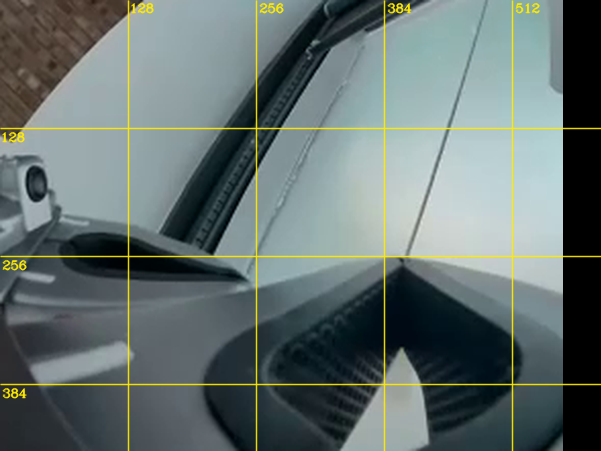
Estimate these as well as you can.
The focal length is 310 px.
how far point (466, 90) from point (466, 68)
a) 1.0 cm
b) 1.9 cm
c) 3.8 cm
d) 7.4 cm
c
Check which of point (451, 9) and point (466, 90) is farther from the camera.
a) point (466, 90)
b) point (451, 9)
b
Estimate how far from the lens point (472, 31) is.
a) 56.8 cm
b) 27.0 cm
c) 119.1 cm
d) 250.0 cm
b
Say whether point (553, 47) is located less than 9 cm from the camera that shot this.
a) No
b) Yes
a
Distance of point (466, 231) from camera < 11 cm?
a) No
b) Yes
a
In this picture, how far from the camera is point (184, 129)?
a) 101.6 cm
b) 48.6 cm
b
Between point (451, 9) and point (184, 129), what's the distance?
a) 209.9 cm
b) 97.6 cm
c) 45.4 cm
c
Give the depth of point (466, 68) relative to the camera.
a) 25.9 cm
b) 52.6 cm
a
